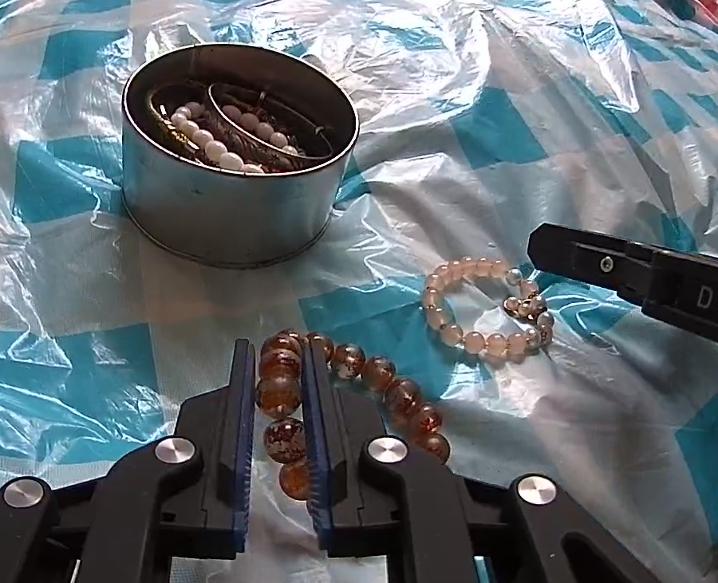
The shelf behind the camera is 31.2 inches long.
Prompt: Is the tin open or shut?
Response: Open, with no lid on

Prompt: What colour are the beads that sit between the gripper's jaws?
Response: They are a reddish-brown amber colour.

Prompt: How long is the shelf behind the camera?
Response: 31.2 inches

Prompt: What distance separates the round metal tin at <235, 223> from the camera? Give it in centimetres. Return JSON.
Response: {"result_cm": 17.4}

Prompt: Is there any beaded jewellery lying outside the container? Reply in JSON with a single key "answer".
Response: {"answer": "yes"}

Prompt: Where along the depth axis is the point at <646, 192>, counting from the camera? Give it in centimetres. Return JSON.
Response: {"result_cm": 25.1}

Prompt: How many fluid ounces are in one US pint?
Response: 16 fluid ounces

